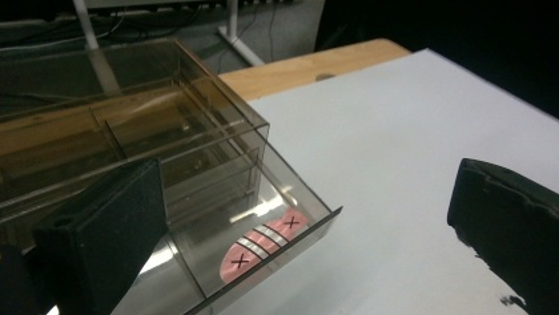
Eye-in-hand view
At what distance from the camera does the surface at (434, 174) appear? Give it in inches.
Roughly 12.9 in.

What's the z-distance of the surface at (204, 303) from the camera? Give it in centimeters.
Roughly 11.1 cm.

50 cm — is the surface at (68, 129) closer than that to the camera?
Yes.

